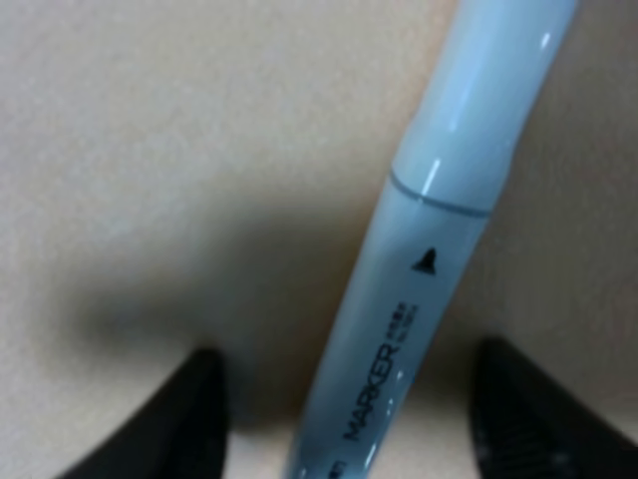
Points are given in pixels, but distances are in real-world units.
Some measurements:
Question: How far do you reckon point <266, 408> is from point <562, 352>?
Answer: around 5.6 centimetres

Question: How far do you reckon point <531, 205> is from point <245, 20>?
Answer: around 5.3 centimetres

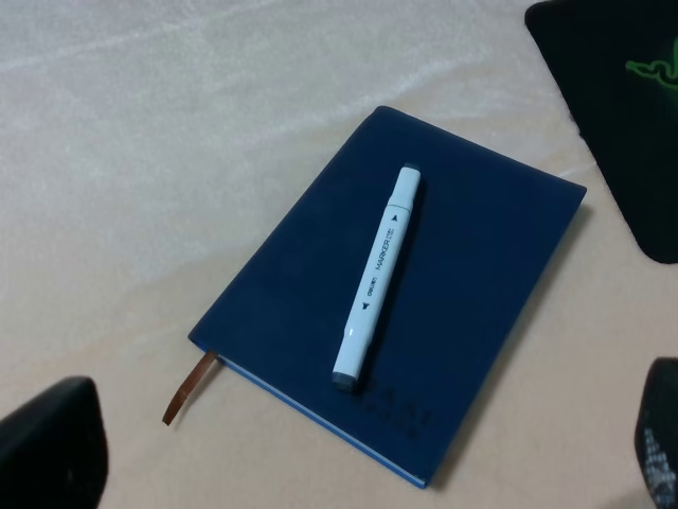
Question: How far do you reckon point <474, 172> is from point <67, 325>?
Answer: around 26.3 centimetres

Question: How far do you reckon point <622, 37> is from point <142, 302>?
Answer: around 39.1 centimetres

